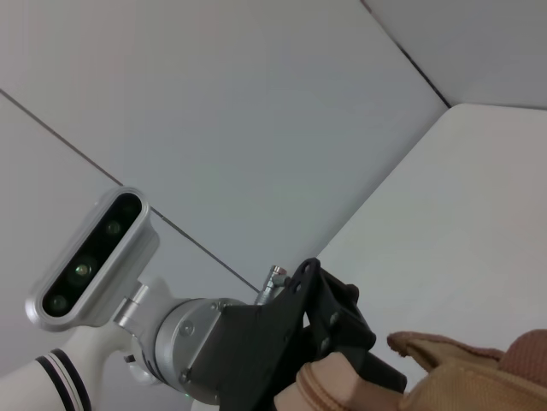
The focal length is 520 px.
Prompt: what is distance of point x=271, y=57 to the camera
I need it in centimetres. A rough figure will do. Leave out the unit.
Response: 72

Prompt: which one is more distant point x=480, y=171 or point x=449, y=80
Response: point x=449, y=80

Prompt: What's the camera's distance to point x=279, y=193? I need it in centimetres. A rough figure will do. Leave out the unit.
Response: 77

